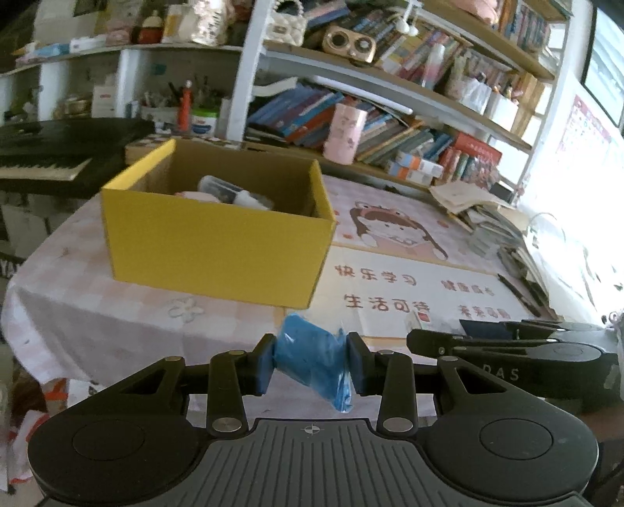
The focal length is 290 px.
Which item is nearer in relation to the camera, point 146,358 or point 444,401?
point 444,401

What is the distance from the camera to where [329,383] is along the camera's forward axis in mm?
118

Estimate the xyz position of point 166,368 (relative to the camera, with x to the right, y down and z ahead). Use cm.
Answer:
(-4.9, 3.3, 8.3)

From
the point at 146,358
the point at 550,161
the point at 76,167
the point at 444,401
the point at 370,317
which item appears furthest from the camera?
the point at 550,161

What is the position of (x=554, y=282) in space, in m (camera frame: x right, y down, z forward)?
(0.561, 0.032, 0.510)

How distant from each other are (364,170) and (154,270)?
0.654 meters

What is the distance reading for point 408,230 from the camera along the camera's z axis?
60.1 cm

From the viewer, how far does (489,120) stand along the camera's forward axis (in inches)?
26.32

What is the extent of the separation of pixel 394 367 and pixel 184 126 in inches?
30.98

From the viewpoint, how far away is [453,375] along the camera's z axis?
7.9cm

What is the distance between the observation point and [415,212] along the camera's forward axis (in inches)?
28.04

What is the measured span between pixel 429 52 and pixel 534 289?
2.292 ft

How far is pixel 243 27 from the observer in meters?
0.569

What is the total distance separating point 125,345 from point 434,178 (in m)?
0.922

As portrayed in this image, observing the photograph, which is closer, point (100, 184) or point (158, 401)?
point (158, 401)

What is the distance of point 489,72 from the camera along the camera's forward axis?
0.652 m

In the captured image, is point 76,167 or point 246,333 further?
point 76,167

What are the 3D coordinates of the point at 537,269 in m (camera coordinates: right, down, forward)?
(0.527, 0.003, 0.541)

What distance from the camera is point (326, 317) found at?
0.332 meters

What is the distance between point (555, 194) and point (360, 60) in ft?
4.148

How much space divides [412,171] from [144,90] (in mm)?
928

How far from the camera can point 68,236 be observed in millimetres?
309

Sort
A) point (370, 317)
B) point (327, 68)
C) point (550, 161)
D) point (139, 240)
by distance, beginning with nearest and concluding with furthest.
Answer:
point (139, 240) < point (370, 317) < point (327, 68) < point (550, 161)
